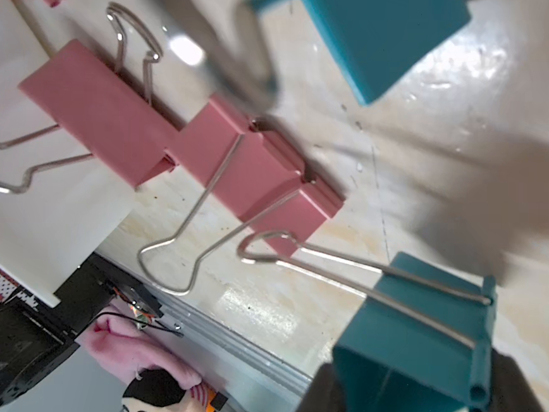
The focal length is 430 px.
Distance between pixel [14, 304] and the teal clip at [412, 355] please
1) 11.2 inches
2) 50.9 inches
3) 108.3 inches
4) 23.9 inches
4)
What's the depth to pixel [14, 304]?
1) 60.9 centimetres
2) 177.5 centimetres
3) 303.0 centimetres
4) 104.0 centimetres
1)
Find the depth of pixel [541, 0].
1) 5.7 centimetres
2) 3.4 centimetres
1)
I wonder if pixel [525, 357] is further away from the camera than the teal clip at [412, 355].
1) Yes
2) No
1)
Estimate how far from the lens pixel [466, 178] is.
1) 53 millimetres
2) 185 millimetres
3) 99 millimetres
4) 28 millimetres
3)
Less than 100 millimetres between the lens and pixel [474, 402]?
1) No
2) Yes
2)
